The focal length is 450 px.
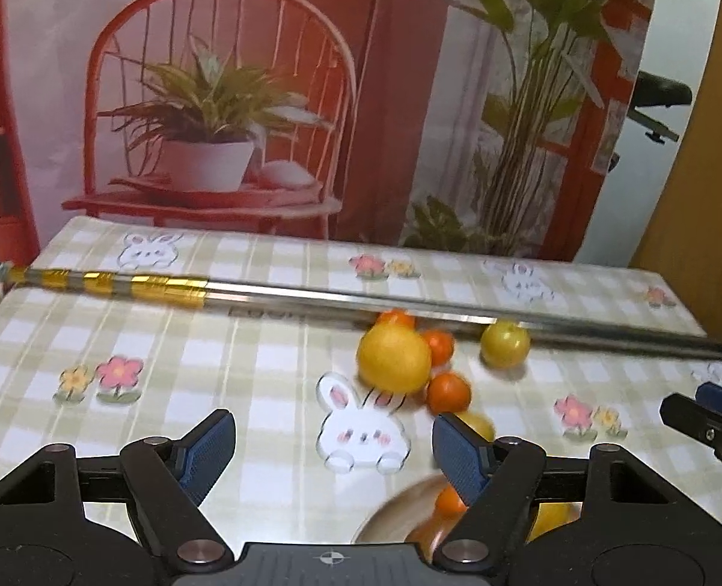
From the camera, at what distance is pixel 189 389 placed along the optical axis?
340 millimetres

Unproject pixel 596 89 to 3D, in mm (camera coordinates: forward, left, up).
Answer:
(655, -417, 359)

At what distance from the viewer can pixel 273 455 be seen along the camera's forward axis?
1.010 feet

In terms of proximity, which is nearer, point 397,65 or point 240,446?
point 240,446

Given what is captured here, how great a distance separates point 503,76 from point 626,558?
2.361ft

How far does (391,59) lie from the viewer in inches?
23.44

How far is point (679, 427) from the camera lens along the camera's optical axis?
19.4 cm

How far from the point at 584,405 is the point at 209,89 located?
61.8 centimetres

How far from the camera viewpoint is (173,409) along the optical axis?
322mm

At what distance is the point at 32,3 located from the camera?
410 millimetres

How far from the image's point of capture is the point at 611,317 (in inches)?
20.71

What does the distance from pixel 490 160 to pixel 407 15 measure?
0.923 ft

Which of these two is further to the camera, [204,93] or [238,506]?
[204,93]

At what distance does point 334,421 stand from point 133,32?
1.873 ft

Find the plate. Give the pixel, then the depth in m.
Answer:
[389, 516], 0.263 m

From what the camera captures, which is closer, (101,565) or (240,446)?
(101,565)

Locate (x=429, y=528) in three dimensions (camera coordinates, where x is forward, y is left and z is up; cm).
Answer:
(22.3, -4.0, -13.0)

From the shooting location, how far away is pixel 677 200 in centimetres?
60.1
